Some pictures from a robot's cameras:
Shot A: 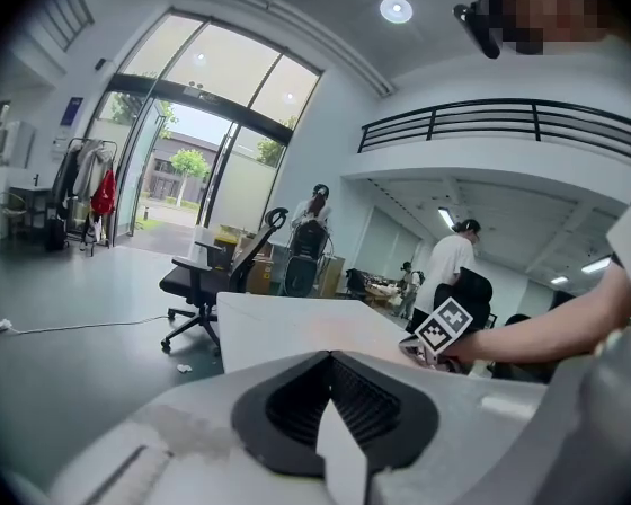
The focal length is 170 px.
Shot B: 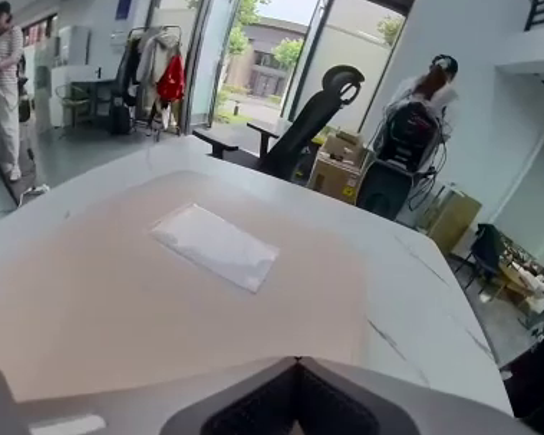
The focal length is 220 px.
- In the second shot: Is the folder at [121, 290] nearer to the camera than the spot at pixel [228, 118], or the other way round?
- Closer: the folder at [121, 290]
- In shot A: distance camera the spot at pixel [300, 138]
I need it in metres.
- Depth: 2.73 meters.
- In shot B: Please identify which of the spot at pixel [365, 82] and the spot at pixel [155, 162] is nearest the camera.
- The nearer one is the spot at pixel [155, 162].
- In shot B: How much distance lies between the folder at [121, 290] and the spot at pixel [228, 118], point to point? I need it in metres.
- 3.66 meters
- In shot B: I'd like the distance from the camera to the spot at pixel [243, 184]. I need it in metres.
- Somewhere near 0.40 meters.
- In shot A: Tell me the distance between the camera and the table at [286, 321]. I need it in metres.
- Estimated at 0.47 meters.
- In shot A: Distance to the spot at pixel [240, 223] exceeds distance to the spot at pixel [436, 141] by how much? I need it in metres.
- My estimate is 1.16 meters.
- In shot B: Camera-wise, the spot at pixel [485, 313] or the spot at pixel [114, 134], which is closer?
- The closer one is the spot at pixel [485, 313].
